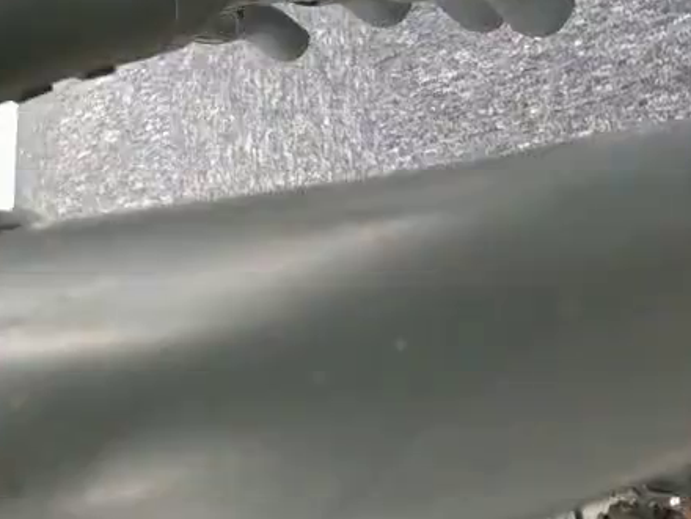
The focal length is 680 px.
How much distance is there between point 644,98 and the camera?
350mm

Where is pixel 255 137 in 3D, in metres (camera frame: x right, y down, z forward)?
(-0.072, -0.099, 0.545)

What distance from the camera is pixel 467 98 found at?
16.55 inches

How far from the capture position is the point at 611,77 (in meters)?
0.362

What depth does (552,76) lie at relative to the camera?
1.260 ft

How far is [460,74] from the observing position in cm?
42.3

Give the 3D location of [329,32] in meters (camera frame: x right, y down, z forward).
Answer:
(-0.012, -0.170, 0.497)

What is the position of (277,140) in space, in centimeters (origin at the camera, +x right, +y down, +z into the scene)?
(-5.3, -9.3, 52.9)

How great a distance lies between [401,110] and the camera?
453mm

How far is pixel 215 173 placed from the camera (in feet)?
1.884

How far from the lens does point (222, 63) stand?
57.5 cm

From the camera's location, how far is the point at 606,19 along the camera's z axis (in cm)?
36.4
